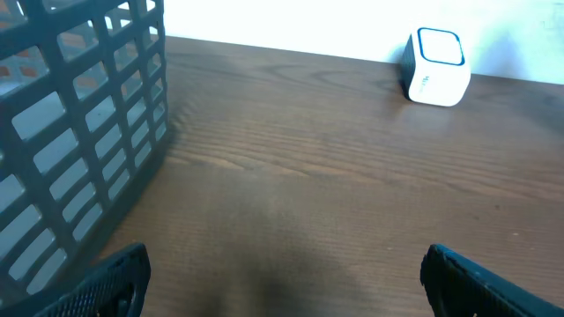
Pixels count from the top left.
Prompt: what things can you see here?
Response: i can see a dark grey slatted basket, a small white blocky object, a brown wooden table and two black gripper tips.

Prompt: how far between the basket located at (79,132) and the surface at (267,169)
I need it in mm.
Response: 187

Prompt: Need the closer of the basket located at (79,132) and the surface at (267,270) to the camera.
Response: basket located at (79,132)

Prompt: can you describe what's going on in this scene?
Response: a brown wood-look surface fills most of the view, with a dark grey slatted basket on the left and a small white blocky object near the back edge. black gripper tips poke in at the two bottom corners, and the middle of the surface is empty.

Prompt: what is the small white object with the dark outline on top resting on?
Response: the brown wooden surface

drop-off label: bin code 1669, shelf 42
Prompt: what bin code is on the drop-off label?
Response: the bin code is 1669.

